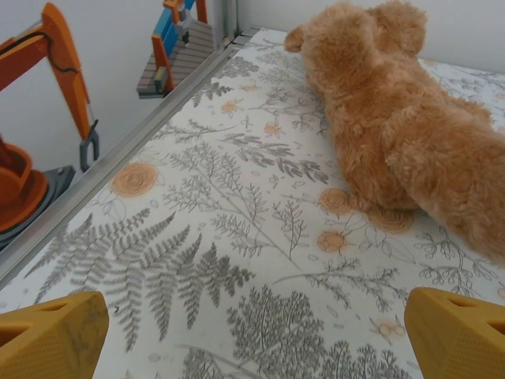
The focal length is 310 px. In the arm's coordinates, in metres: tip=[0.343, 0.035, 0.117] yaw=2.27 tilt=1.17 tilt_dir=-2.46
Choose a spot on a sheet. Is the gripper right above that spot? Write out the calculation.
Sheet: pixel (233, 264)
Going straight down, the gripper lands: below the image
Offset right in the image ≈ -0.013 m
Offset up in the image ≈ 0.073 m
Image right, in the arm's axes = (cos(yaw), sin(yaw)) = (cos(2.27), sin(2.27)) = (-0.644, 0.765)
Image up, in the arm's axes = (-sin(yaw), cos(yaw)) = (-0.765, -0.644)
Move = offset right × image right + offset up × image up = -0.013 × (-0.644, 0.765) + 0.073 × (-0.765, -0.644) = (-0.047, -0.057) m
Goal = tip + move = (0.343, 0.035) + (-0.047, -0.057) = (0.296, -0.022) m
Length of the move = √((-0.047)² + (-0.057)²) = 0.074 m
Lined up (within 0.02 m)? 0.074 ≥ 0.02, so no
